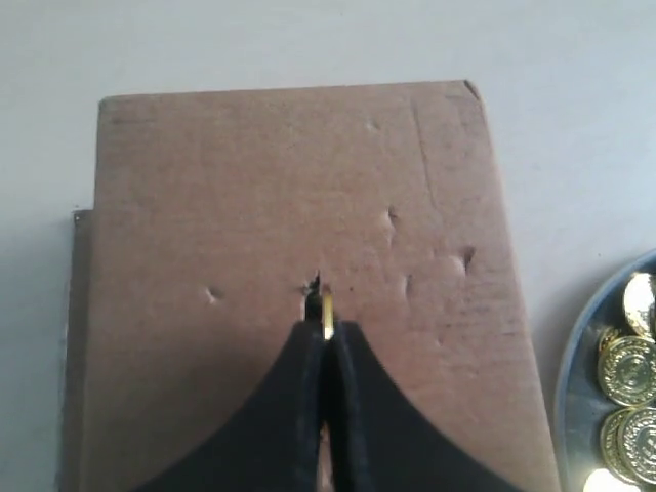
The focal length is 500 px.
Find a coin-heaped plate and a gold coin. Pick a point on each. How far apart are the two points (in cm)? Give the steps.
Coin-heaped plate: pixel (581, 409), depth ~ 24.8 cm
Gold coin: pixel (627, 364), depth ~ 25.2 cm
Gap across the image ~ 3.2 cm
Depth gap = 25.2 - 24.8 = 0.4 cm
Total distance = sqrt(gap across the image**2 + depth gap**2) = sqrt(3.2**2 + 0.4**2) = 3.2 cm
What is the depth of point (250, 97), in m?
0.175
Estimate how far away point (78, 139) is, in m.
0.286
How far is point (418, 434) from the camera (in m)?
0.073
